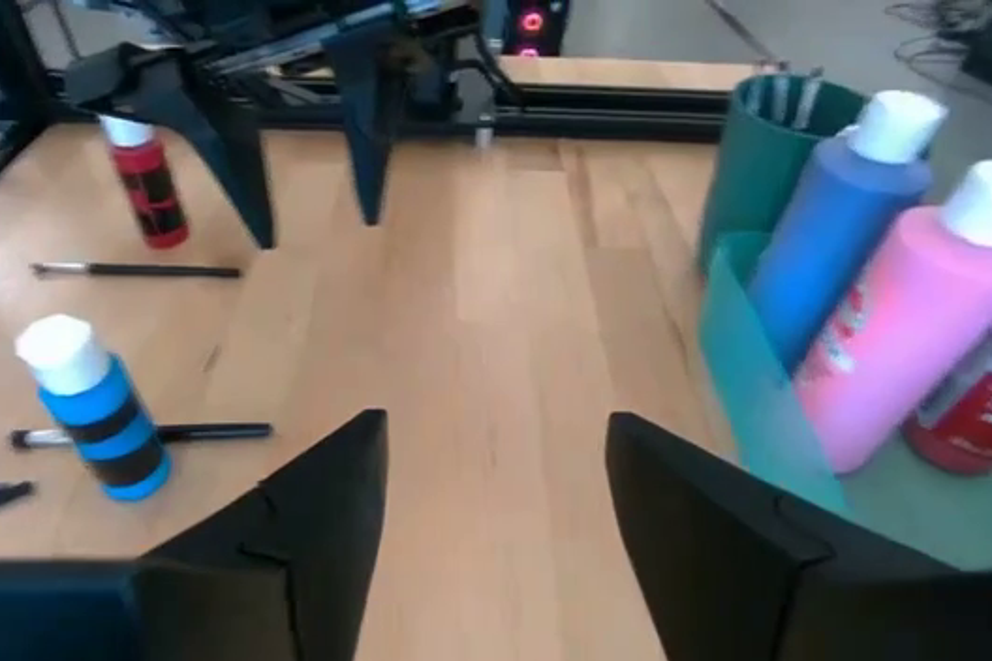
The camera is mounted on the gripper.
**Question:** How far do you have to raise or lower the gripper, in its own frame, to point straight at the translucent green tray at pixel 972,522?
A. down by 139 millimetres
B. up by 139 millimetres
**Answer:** A

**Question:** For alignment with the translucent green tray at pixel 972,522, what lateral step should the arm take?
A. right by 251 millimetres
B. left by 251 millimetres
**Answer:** A

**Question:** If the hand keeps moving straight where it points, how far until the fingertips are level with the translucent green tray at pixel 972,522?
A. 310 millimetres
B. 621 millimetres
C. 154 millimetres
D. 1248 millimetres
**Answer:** C

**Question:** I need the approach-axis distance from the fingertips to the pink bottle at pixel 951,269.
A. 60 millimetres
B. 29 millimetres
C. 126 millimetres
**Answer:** C

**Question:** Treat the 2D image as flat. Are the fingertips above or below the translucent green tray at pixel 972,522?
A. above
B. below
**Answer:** A

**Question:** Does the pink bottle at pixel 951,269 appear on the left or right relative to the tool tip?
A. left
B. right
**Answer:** B

